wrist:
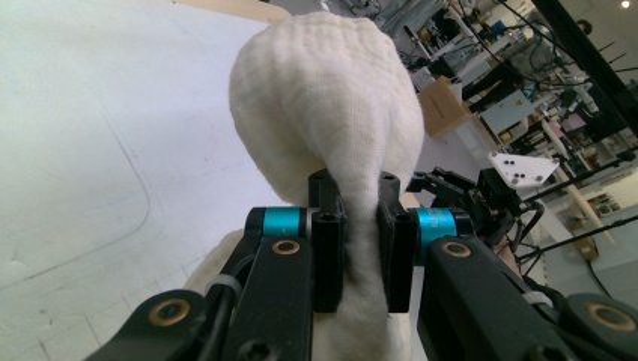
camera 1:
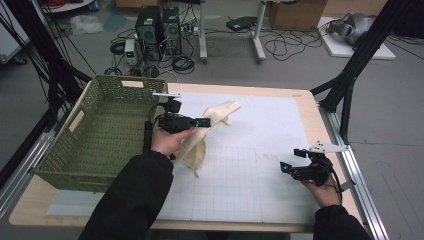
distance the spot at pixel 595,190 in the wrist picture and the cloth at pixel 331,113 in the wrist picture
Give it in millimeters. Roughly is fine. 4453
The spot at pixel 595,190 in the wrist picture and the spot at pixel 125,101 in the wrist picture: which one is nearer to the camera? spot at pixel 125,101 in the wrist picture
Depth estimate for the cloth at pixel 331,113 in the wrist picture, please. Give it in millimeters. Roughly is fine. 95
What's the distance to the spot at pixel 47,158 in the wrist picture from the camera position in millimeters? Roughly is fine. 196
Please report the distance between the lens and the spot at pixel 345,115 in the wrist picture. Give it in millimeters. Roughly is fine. 94
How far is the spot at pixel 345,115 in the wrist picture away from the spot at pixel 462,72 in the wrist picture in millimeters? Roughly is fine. 3519
